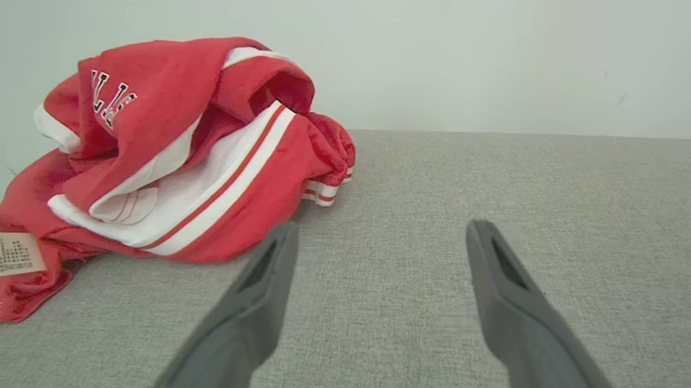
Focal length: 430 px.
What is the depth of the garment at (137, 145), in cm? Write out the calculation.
True span: about 13.5 cm
Endpoints: (109, 50), (170, 258)
Span in the image = sqrt((170 - 109)^2 + (258 - 50)^2) = 217 px
Distance from the camera = focal length * true span / span in the image = 430 * 13.5 / 217 = 26.8 cm
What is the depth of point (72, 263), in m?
0.28
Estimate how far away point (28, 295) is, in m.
0.25
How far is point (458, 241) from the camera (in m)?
0.27
